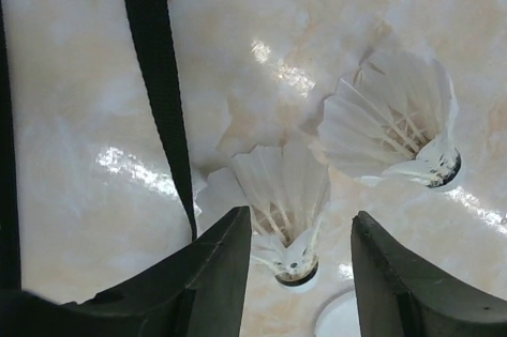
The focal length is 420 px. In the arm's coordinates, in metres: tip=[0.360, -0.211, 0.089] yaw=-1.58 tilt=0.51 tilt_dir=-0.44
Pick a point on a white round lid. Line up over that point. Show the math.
White round lid: at (337, 333)
Spot straight below the gripper: (268, 152)
Gap right in the picture ~ 0.045 m
Gap up in the picture ~ -0.144 m
Picture right, in the arm's axes = (cos(yaw), sin(yaw)) = (cos(-1.58), sin(-1.58)) = (-0.009, -1.000)
Picture up, in the arm's axes = (-sin(yaw), cos(yaw)) = (1.000, -0.009)
Move = gap right * picture right + gap up * picture up = 0.045 * (-0.009, -1.000) + (-0.144) * (1.000, -0.009) = (-0.144, -0.044) m
New position = tip + move = (0.360, -0.211) + (-0.144, -0.044) = (0.216, -0.255) m
Distance to move = sqrt((-0.144)**2 + (-0.044)**2) = 0.151 m
Lined up before moving (within 0.02 m)? 0.151 >= 0.02, so no
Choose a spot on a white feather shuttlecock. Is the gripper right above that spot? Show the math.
White feather shuttlecock: at (282, 183)
Spot straight below the gripper: (268, 152)
Gap right in the picture ~ 0.005 m
Gap up in the picture ~ -0.013 m
Picture right, in the arm's axes = (cos(yaw), sin(yaw)) = (cos(-1.58), sin(-1.58)) = (-0.009, -1.000)
Picture up, in the arm's axes = (-sin(yaw), cos(yaw)) = (1.000, -0.009)
Move = gap right * picture right + gap up * picture up = 0.005 * (-0.009, -1.000) + (-0.013) * (1.000, -0.009) = (-0.013, -0.005) m
New position = tip + move = (0.360, -0.211) + (-0.013, -0.005) = (0.347, -0.216) m
Distance to move = sqrt((-0.013)**2 + (-0.005)**2) = 0.014 m
Lined up (within 0.02 m)? 0.014 < 0.02, so yes
